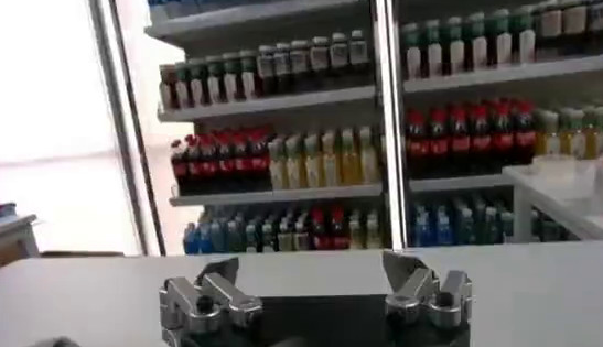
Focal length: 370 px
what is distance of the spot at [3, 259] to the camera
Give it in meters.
~2.153 m
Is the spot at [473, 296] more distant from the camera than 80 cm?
no
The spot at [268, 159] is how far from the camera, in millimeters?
~1446 mm
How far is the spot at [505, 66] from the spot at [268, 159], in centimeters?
~89.9 cm
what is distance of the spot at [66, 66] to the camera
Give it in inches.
~87.9 in
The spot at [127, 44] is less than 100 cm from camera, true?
no
